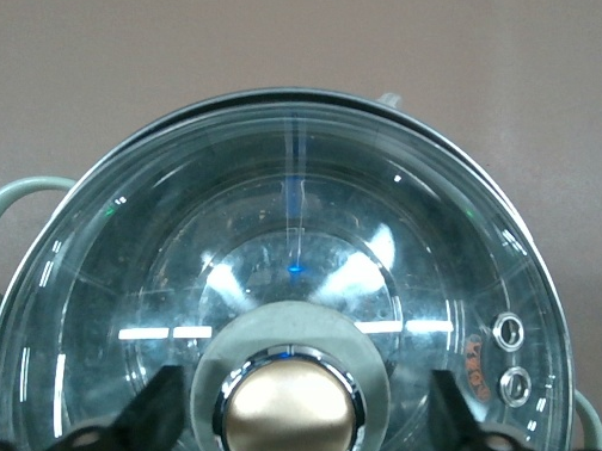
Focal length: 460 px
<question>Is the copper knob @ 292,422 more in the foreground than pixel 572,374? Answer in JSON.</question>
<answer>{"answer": true}</answer>
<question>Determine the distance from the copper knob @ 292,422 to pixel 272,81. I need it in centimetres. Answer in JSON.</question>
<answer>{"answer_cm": 26.3}</answer>
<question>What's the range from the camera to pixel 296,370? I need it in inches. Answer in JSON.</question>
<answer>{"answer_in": 5.1}</answer>
